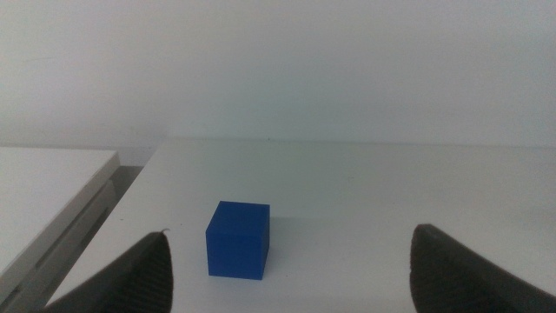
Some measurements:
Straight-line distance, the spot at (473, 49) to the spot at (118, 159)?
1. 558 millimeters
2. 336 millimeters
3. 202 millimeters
1. 558 millimeters

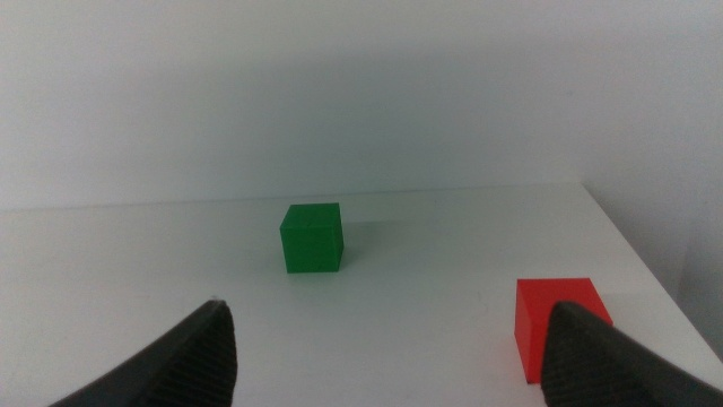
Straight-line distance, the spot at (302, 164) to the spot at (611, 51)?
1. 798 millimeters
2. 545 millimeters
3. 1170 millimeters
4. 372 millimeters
4. 372 millimeters

